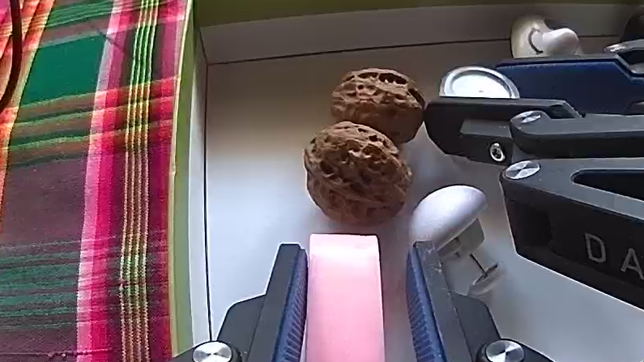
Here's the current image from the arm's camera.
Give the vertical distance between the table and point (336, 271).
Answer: 0.024 m.
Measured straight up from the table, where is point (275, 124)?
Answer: 0.000 m.
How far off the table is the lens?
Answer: 0.135 m.
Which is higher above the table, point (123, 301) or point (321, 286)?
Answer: Point (321, 286).
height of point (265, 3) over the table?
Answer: 0.029 m.
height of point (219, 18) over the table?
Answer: 0.025 m.
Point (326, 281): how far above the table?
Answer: 0.025 m.
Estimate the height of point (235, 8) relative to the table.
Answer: 0.029 m.
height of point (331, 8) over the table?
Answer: 0.025 m.
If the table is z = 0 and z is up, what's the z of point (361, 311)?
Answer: 0.026 m.
